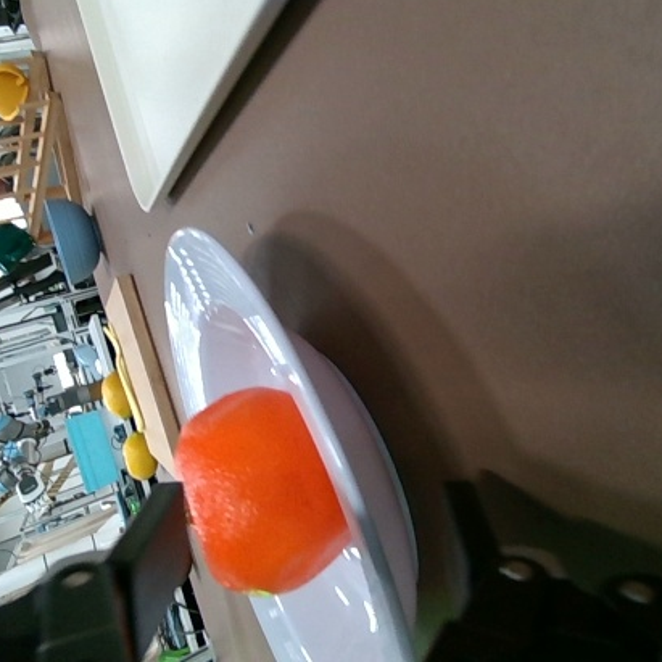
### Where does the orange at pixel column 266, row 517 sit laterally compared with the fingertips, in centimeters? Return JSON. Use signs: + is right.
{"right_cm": -1.7}

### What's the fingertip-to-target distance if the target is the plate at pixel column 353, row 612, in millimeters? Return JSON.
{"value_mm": 99}

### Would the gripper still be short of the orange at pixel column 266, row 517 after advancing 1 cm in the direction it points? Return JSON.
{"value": true}

